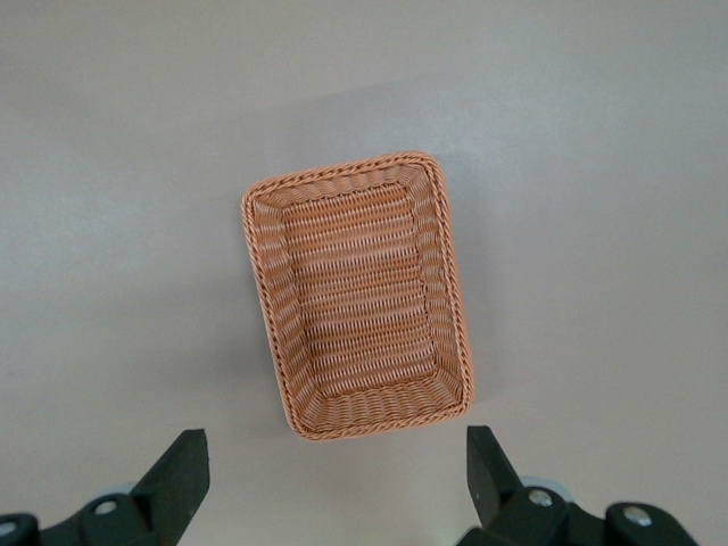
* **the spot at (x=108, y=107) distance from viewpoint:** 57.2 centimeters
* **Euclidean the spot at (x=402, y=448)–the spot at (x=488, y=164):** 41.6 centimeters
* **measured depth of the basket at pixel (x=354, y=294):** 60.0 centimeters
